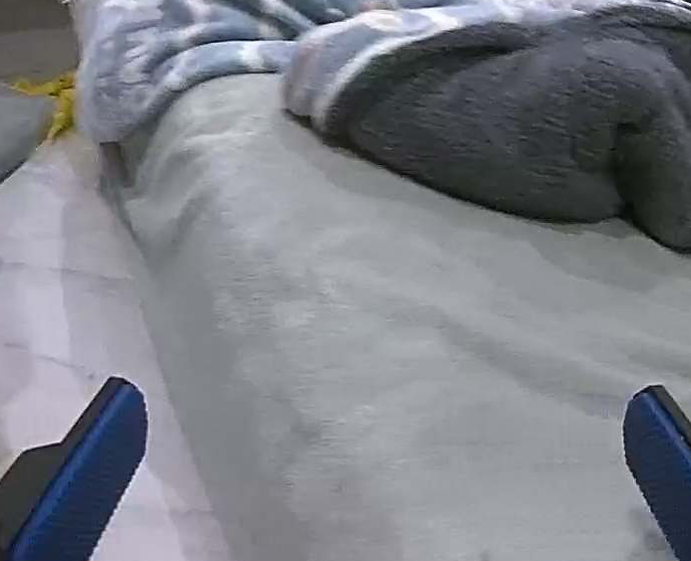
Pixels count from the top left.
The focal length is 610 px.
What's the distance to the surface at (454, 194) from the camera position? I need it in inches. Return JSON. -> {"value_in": 17.4}
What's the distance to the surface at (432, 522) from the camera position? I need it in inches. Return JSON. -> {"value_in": 10.4}
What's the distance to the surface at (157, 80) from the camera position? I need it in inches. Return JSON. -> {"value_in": 24.4}
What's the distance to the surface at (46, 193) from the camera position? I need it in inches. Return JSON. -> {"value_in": 43.9}
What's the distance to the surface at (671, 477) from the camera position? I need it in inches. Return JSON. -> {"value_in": 3.6}
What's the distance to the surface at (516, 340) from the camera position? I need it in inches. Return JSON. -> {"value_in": 12.9}
